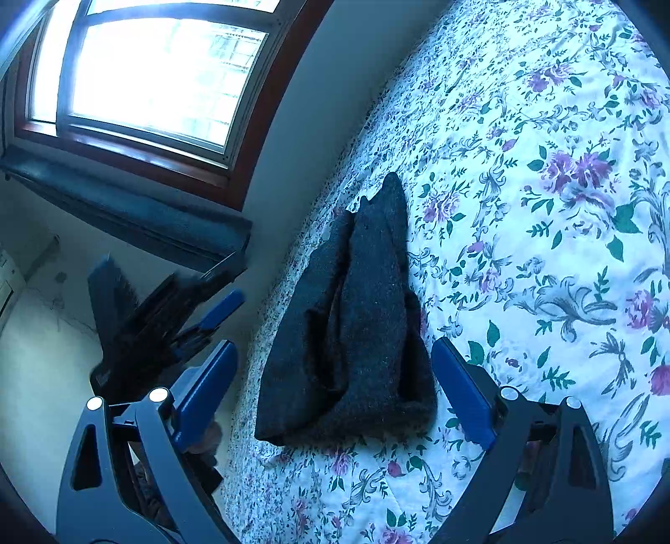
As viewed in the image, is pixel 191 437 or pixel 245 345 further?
pixel 245 345

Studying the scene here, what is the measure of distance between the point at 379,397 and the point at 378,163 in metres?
0.365

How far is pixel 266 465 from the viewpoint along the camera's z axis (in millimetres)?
316

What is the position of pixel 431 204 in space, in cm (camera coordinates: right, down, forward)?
(8.7, -6.0, 21.3)

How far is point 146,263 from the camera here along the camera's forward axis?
1028 mm

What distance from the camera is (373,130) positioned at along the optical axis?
50.3 centimetres

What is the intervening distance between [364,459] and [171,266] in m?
1.218

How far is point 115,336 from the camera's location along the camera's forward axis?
0.413 feet

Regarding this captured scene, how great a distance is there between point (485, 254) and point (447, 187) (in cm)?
8.9

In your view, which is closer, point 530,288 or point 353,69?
point 530,288

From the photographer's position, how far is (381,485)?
0.119 m

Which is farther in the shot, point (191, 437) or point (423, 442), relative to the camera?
point (423, 442)

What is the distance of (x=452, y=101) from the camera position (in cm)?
22.7

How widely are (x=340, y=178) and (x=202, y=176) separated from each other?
21.08 inches

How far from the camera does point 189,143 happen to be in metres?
0.789

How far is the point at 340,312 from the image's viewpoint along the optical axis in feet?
0.808

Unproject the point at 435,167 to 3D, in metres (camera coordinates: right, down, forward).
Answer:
(0.101, -0.103, 0.226)

